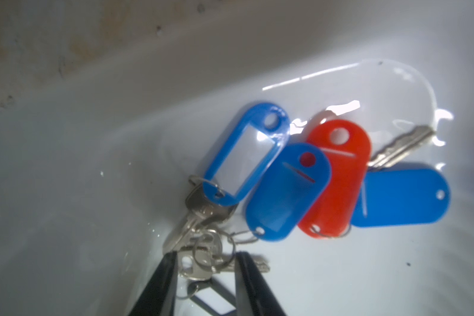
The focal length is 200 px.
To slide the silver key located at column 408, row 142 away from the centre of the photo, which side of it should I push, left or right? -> left
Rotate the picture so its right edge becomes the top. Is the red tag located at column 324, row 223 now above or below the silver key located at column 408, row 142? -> below
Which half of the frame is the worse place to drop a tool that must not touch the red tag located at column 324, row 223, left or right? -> right
